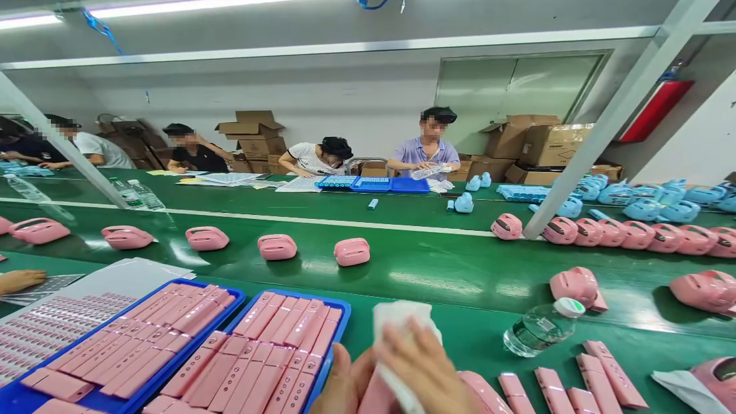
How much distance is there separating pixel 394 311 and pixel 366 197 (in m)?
1.027

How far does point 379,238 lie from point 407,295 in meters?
0.296

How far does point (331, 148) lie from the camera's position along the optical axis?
153.5 cm

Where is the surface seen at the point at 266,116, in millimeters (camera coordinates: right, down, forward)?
(-1402, -1672, 2989)

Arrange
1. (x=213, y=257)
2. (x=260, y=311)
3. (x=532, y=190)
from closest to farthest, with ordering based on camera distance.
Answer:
(x=260, y=311) → (x=213, y=257) → (x=532, y=190)

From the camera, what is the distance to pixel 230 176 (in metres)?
1.616

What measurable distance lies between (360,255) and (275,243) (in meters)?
0.293

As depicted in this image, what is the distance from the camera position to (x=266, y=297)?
1.705ft

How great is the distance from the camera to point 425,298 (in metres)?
0.566

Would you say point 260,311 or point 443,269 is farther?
point 443,269

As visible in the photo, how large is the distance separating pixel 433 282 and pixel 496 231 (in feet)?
1.431

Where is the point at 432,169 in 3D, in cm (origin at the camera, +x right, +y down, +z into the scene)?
(38.8, -29.4, 123.9)

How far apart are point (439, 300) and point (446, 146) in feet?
4.677

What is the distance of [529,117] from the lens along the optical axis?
2.623 m

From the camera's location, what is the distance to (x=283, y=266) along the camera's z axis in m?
0.721

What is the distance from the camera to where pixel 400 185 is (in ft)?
4.621

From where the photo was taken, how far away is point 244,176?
160.9 centimetres

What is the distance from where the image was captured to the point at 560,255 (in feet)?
2.510

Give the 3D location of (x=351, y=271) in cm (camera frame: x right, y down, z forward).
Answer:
(-5.6, 28.6, 68.0)

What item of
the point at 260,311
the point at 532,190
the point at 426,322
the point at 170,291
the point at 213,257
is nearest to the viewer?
the point at 426,322

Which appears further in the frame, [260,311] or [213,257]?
[213,257]

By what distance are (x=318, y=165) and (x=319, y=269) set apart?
1.234 meters

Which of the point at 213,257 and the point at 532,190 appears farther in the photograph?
the point at 532,190
